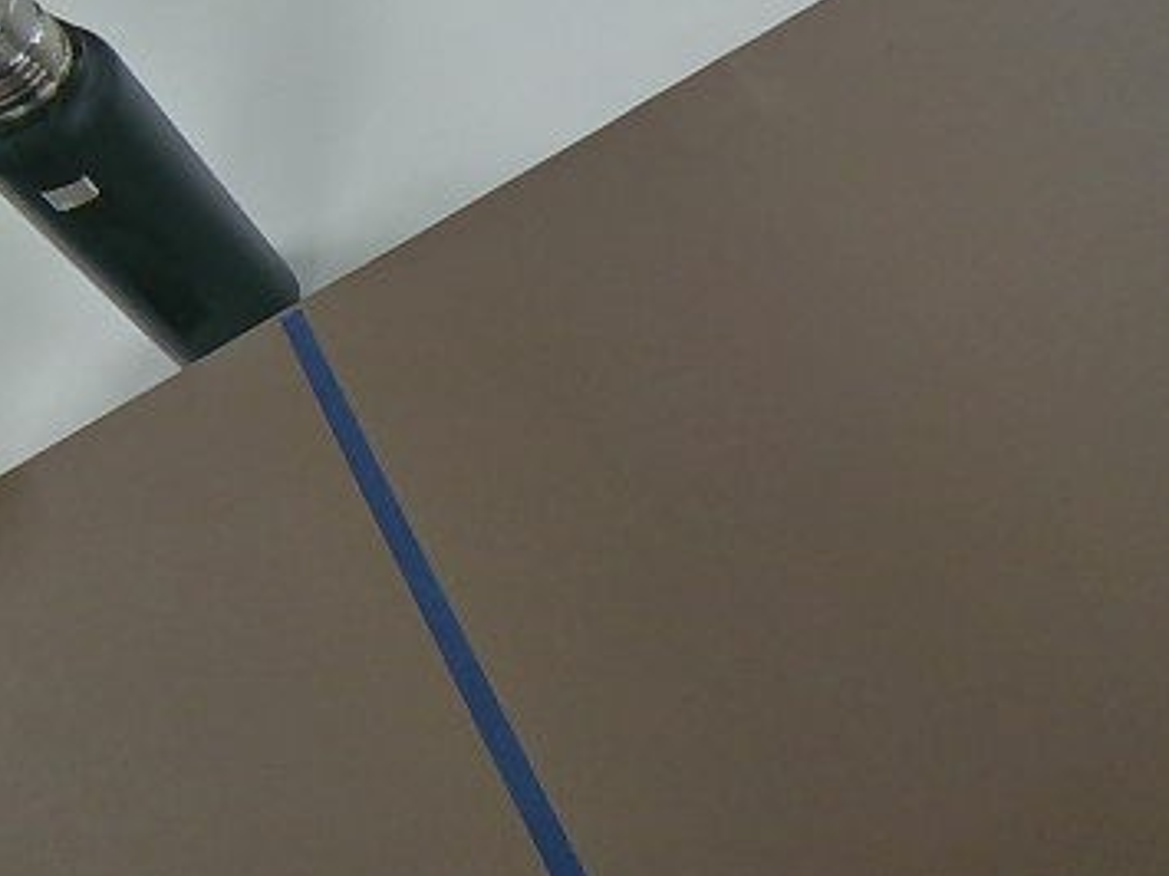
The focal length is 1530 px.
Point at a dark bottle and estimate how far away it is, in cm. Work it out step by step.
Location: (51, 116)
Endpoints: (32, 219), (151, 100)
Apparent size = sqrt((151 - 32)^2 + (219 - 100)^2) = 168 px
True size ≈ 6.5 cm
Distance = focal length * true size / apparent size = 1530 * 6.5 / 168 = 59.2 cm
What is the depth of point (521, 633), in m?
0.536
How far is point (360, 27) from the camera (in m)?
0.841
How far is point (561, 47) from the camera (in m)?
0.808
